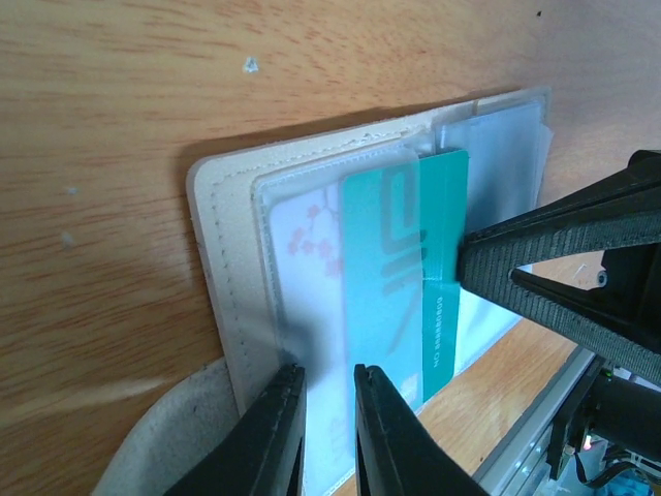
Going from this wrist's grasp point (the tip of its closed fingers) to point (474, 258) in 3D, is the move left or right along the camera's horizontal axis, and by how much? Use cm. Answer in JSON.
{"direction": "right", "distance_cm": 4.6}

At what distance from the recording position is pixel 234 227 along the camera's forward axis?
0.077 metres

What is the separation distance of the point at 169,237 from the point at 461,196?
90 millimetres

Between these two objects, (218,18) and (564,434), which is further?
(564,434)

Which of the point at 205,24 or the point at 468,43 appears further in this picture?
the point at 468,43

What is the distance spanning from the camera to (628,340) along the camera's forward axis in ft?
0.394

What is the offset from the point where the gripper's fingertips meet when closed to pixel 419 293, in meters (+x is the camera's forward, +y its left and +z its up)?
(0.027, -0.027, 0.019)

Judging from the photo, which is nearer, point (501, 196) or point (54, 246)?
point (54, 246)

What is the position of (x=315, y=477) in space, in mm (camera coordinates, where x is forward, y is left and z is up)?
(110, 3, -64)

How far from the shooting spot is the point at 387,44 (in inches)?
3.97

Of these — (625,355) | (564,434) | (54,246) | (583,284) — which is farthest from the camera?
(564,434)

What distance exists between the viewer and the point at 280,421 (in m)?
0.069

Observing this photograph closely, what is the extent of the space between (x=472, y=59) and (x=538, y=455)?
329 mm

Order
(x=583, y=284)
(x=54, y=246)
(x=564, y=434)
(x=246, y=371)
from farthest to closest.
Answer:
1. (x=564, y=434)
2. (x=583, y=284)
3. (x=246, y=371)
4. (x=54, y=246)

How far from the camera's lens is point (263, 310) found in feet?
0.280

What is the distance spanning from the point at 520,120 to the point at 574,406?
1.017 feet

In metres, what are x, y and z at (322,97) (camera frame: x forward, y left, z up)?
(0.090, 0.001, 0.033)

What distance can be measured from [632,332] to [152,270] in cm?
13.8

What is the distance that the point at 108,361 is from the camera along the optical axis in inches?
2.73

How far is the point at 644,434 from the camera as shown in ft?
1.168

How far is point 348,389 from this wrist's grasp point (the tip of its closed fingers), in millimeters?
17

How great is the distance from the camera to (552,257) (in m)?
0.120

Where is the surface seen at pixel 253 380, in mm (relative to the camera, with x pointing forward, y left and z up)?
(87, 16, -29)

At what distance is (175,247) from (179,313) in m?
0.013

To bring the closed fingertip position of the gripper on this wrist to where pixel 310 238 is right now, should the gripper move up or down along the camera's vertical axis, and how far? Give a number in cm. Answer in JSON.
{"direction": "up", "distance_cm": 3.5}

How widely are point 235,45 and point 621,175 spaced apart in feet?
0.424

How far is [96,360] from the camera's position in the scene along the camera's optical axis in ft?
0.223
